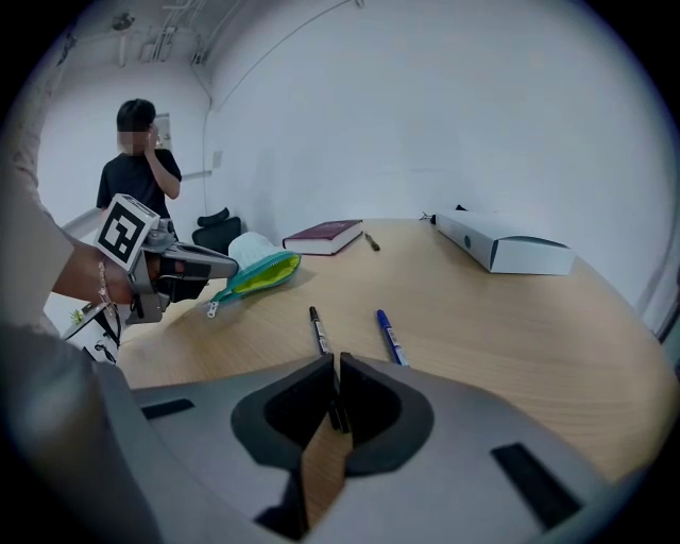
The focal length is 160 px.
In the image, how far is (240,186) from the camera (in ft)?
3.988

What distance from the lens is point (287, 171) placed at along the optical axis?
2.999 feet

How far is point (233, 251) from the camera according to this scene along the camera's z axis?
0.280m

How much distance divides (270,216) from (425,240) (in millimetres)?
1176

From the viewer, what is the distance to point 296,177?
2.971 ft

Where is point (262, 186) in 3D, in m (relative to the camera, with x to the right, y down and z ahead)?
(-0.601, -0.685, 1.083)

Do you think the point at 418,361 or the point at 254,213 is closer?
the point at 418,361

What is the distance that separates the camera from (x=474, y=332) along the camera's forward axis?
0.134 m

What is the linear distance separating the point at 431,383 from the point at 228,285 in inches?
10.16

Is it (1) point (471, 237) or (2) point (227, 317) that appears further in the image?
(1) point (471, 237)

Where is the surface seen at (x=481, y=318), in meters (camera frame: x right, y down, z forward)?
(0.163, 0.050, 0.146)

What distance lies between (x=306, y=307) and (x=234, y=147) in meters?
1.682

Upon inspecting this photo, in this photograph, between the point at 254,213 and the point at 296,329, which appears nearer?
the point at 296,329

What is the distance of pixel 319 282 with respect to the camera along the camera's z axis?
0.273 metres

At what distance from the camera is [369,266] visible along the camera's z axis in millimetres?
304

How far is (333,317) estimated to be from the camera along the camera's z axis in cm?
19.1

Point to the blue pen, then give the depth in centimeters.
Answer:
(388, 336), 14.5 centimeters

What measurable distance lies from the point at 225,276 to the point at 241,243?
107 mm

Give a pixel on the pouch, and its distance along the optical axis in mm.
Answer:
(256, 274), 228 mm
